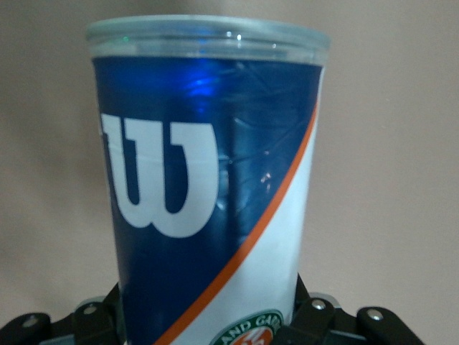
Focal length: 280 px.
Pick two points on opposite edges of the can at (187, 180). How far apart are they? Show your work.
Real size ≈ 6.7 cm
Edge pixels: (107, 180), (308, 180)
Size in pixels = 308 − 107 = 201 px
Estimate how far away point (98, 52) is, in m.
0.08
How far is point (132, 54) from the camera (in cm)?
7.2
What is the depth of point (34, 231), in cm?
17.9
